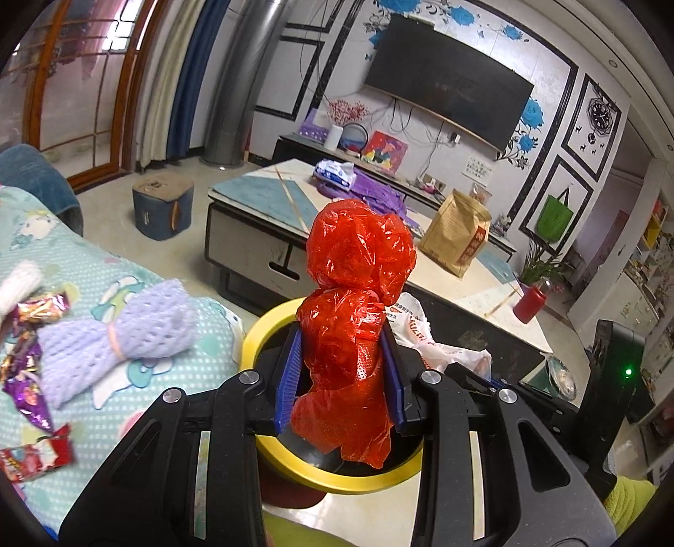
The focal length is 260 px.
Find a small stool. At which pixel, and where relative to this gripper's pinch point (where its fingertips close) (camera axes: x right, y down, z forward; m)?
[162,204], offset (-0.787, -0.323, 0.827)

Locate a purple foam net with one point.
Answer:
(122, 328)

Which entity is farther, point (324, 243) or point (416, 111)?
point (416, 111)

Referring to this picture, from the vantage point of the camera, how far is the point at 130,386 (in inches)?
4.98

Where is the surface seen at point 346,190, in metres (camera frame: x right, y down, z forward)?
(0.038, -0.306, 0.995)

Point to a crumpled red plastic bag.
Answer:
[358, 269]

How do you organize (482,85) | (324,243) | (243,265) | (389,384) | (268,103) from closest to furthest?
(389,384) → (324,243) → (243,265) → (482,85) → (268,103)

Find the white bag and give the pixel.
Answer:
[421, 333]

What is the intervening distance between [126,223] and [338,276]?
149.1cm

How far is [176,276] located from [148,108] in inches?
55.14

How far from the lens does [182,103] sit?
55.28 inches

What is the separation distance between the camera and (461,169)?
1.855m

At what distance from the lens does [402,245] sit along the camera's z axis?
0.117 metres

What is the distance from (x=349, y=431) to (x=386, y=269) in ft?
0.258

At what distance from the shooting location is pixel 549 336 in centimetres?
181.5

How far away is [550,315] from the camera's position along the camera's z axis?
216.9 centimetres

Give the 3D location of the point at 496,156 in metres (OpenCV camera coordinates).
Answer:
(1.321, -0.927, 1.705)

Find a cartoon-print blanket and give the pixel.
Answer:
(84, 261)

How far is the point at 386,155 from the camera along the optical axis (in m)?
1.916

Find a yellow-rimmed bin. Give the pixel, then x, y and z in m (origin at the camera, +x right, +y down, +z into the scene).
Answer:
(253, 337), at (-0.098, 0.080, 0.285)

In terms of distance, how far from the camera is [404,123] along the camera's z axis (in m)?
1.822

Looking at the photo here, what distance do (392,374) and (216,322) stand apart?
19.1 centimetres

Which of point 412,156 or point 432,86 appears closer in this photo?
point 432,86
